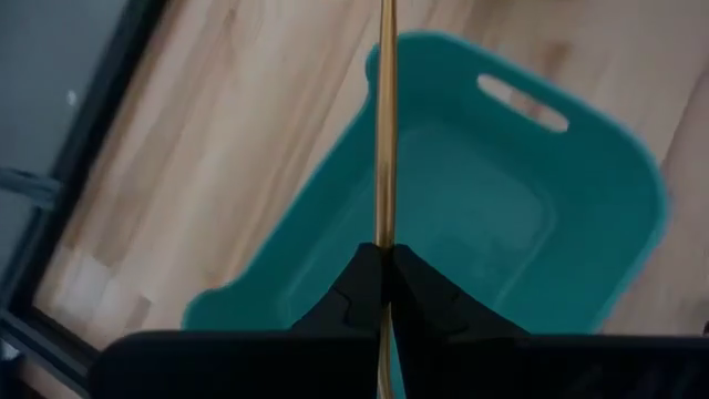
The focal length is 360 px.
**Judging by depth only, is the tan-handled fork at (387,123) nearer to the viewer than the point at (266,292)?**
yes

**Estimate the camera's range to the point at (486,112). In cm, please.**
19.4 centimeters

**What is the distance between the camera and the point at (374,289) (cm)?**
7.5 centimeters

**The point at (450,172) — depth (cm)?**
23.0 centimeters

